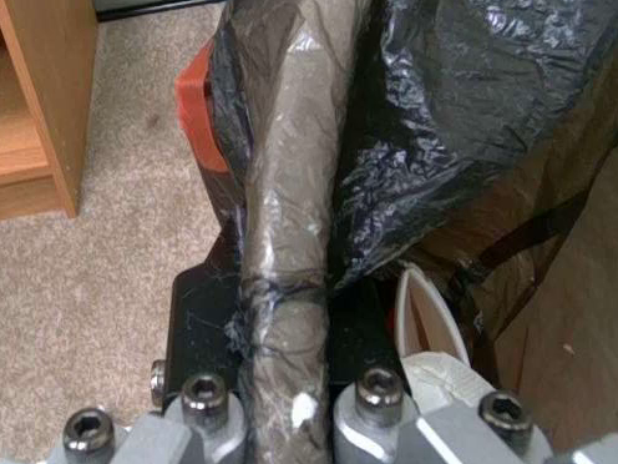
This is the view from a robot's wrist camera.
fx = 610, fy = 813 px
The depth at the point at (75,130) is 747 mm.
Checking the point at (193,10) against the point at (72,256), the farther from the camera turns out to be the point at (193,10).
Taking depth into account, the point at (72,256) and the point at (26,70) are 177 mm apart.
